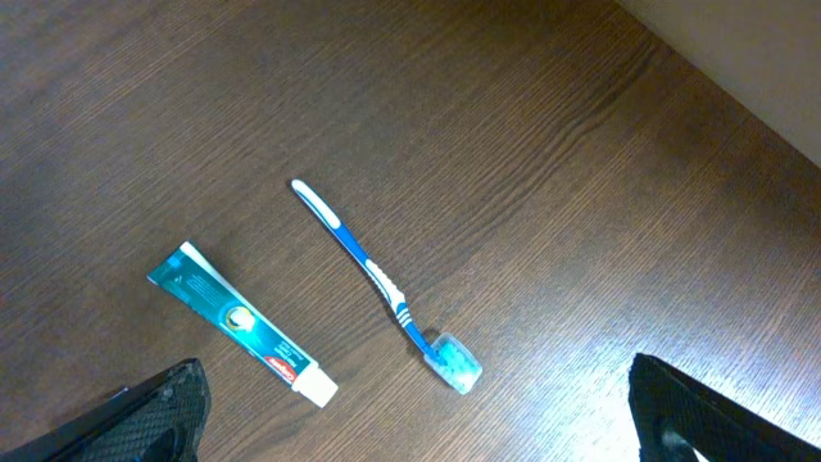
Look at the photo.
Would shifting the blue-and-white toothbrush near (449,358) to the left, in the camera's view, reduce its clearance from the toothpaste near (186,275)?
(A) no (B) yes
(B)
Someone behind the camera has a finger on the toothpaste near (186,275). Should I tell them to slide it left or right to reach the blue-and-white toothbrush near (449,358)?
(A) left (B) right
(B)
